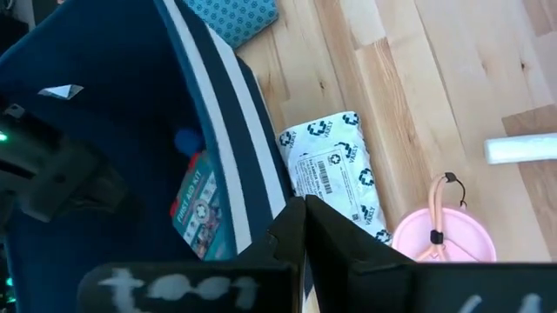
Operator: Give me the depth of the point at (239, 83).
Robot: It's 0.324 metres away.
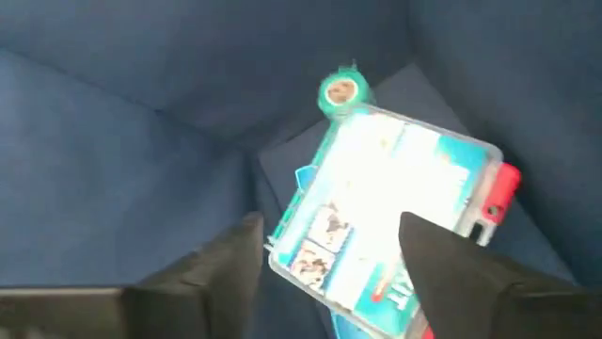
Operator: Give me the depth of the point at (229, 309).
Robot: It's 0.071 metres away.
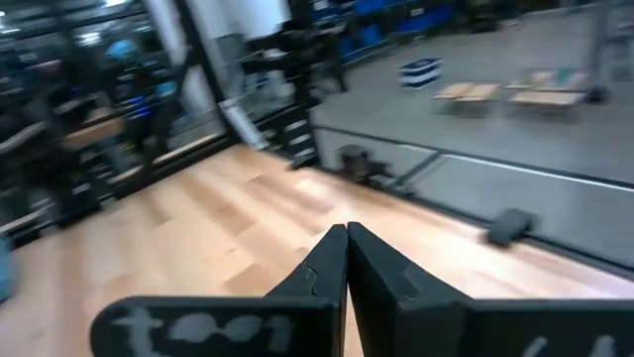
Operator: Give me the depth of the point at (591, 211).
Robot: It's 1.495 metres away.
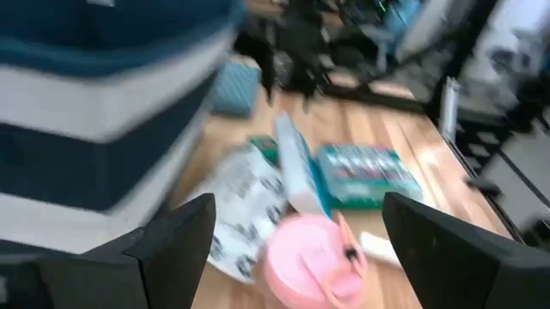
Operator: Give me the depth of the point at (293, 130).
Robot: It's 0.438 metres away.
